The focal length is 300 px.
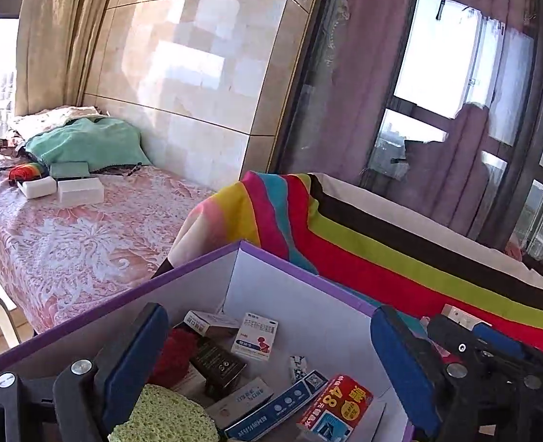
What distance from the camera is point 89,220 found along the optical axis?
381mm

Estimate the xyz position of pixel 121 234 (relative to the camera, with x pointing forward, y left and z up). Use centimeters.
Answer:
(37.6, 20.7, -1.8)

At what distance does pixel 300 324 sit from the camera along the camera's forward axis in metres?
0.326

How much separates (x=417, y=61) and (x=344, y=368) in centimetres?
59.2

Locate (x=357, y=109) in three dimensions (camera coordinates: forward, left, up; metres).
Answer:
(0.609, -0.191, 0.246)

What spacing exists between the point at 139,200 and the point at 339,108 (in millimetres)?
471

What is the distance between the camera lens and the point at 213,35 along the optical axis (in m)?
0.536

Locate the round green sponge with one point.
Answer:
(164,432)

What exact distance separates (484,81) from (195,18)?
637 mm

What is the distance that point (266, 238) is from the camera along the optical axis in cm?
39.5

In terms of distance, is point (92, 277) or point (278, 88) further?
point (278, 88)

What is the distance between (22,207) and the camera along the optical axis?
1.131ft

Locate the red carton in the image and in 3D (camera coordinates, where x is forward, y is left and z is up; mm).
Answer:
(336,410), at (195, -51, -147)

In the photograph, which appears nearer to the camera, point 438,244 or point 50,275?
point 50,275

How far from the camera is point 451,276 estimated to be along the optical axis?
1.618ft

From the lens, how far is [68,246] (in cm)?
31.4

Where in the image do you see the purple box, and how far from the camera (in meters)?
(119, 303), 0.204 meters

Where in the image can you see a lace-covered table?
(80, 226)

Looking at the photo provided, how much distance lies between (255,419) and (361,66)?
66.9cm

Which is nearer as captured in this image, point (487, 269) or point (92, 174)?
point (487, 269)

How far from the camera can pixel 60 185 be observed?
0.402 m
